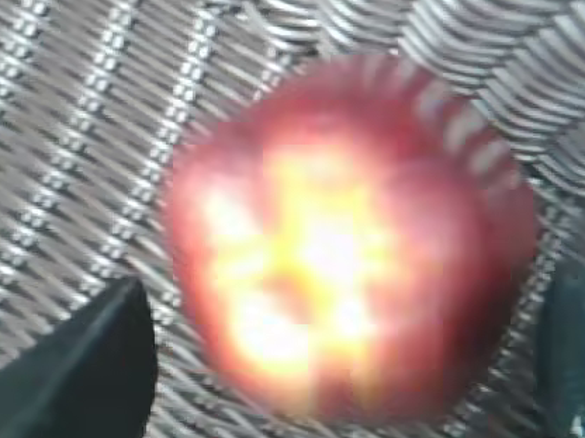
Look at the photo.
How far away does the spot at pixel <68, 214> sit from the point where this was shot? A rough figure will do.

198 millimetres

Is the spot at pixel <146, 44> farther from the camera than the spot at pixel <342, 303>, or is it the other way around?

the spot at pixel <146, 44>

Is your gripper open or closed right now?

It looks open.

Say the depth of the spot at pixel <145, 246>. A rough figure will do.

196 millimetres

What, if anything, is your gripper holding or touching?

Nothing that I can clearly see.

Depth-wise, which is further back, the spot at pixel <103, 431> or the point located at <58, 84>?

the point located at <58, 84>

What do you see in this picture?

A blurry, round red and yellow object that looks like an apple sits on a grey woven surface, with dark gripper fingers at the edges.

